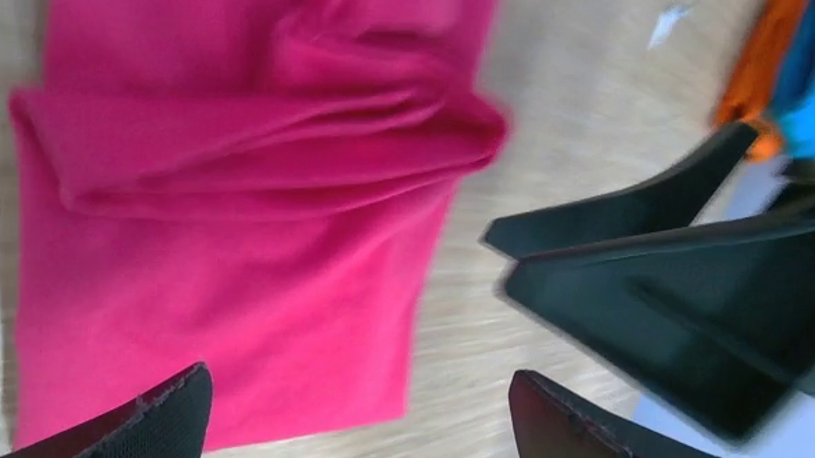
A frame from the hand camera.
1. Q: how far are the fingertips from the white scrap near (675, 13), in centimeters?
36.4 centimetres
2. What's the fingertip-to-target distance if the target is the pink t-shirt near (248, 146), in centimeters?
8.4 centimetres
